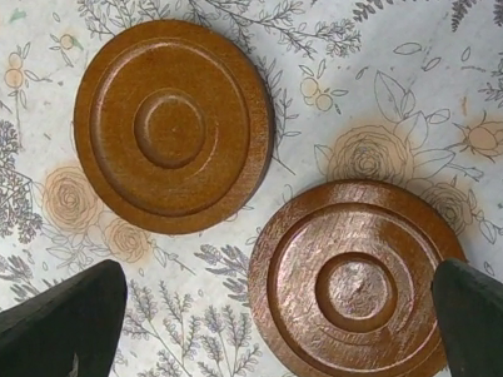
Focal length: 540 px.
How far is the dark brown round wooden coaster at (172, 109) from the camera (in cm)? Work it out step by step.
Actual size ~ 10.7 cm
Edges: (173, 21), (173, 233)
Apparent size = 233 - 21 = 212 px
Depth = focal length * actual size / apparent size = 540 * 10.7 / 212 = 27.3 cm
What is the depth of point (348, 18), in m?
0.256
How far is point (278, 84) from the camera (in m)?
0.270
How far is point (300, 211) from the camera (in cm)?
26.5
